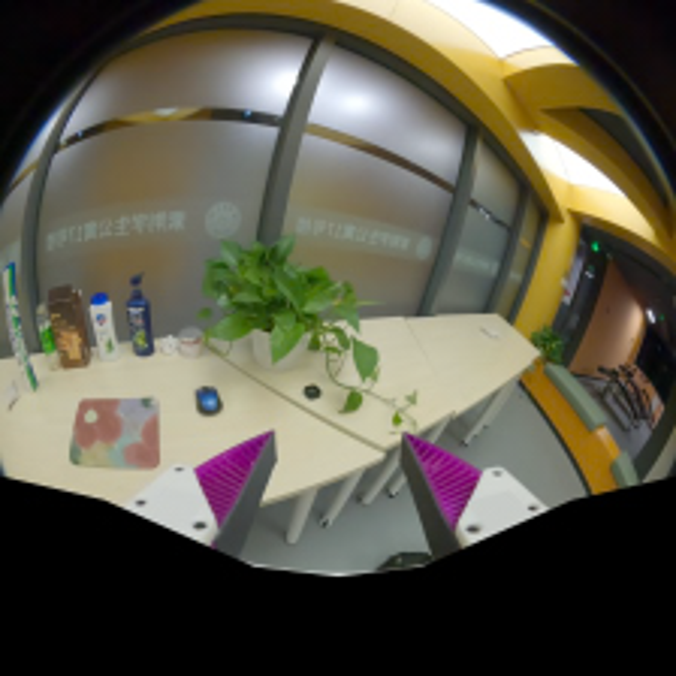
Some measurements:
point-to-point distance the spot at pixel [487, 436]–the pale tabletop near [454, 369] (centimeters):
127.7
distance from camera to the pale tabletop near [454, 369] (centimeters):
97.3
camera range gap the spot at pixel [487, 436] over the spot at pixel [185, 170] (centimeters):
118.7
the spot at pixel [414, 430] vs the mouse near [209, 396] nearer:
mouse near [209, 396]
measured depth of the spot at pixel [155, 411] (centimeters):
48.0
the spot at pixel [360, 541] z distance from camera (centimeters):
95.0
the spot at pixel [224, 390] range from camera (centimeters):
61.7
